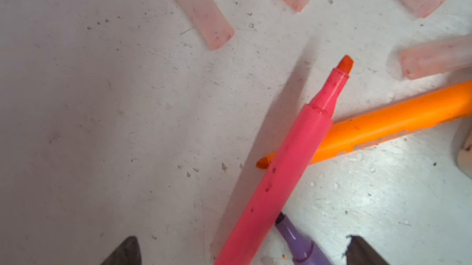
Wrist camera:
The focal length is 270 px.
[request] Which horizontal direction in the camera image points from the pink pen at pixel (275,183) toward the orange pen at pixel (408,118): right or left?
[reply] Right.
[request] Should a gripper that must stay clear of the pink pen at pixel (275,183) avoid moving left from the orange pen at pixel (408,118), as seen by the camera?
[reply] Yes.
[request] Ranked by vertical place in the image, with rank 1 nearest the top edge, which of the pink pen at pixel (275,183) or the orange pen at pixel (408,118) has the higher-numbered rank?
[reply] The pink pen.
